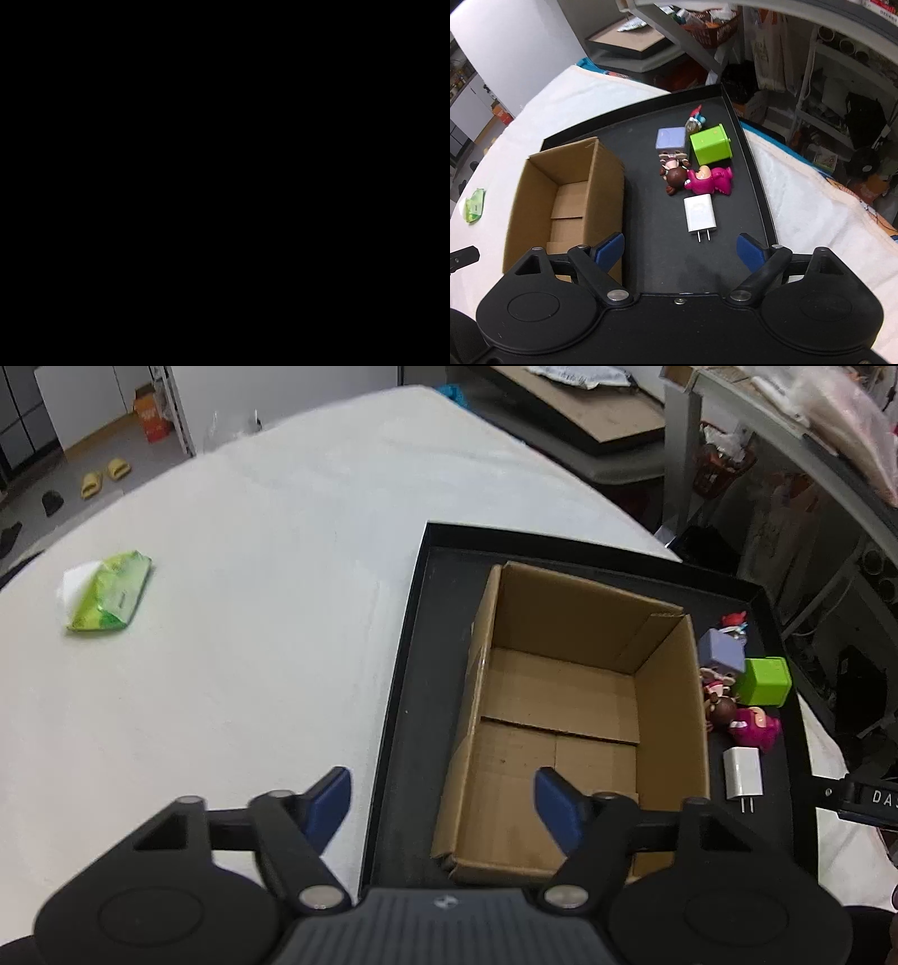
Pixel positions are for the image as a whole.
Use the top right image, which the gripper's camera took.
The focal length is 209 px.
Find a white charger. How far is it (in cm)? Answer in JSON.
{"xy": [700, 213], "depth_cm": 25.6}
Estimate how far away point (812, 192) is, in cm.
24.1
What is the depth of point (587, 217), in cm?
20.4
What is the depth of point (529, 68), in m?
1.067
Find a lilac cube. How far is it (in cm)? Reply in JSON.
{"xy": [671, 138], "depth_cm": 28.8}
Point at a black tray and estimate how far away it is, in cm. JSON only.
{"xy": [646, 157], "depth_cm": 33.4}
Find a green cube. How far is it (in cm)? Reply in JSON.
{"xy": [710, 145], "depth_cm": 26.8}
